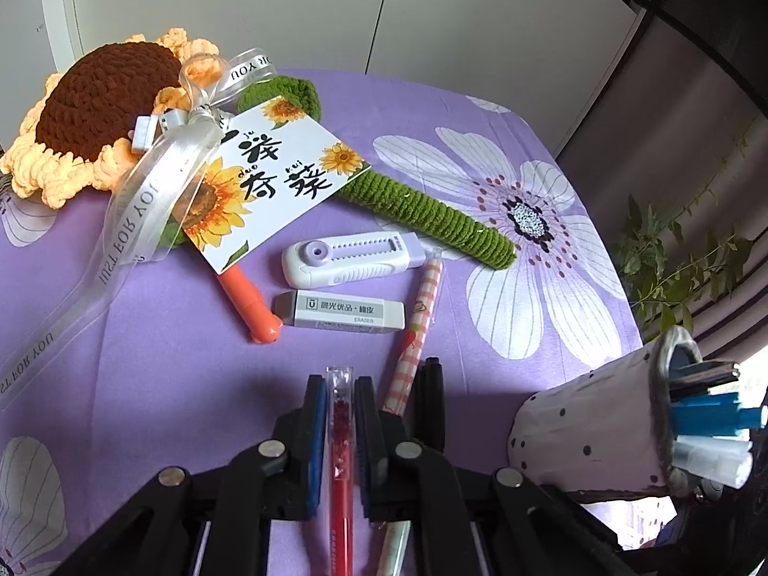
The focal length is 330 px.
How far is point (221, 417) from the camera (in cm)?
13.6
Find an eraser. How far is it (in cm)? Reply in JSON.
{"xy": [338, 312], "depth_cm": 15.9}
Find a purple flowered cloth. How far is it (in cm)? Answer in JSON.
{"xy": [156, 361], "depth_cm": 14.1}
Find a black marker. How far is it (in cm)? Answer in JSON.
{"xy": [431, 404], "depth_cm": 14.7}
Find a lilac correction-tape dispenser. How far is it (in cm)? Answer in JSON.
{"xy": [351, 257], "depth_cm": 17.0}
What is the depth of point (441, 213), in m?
0.18
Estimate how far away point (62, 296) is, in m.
0.14
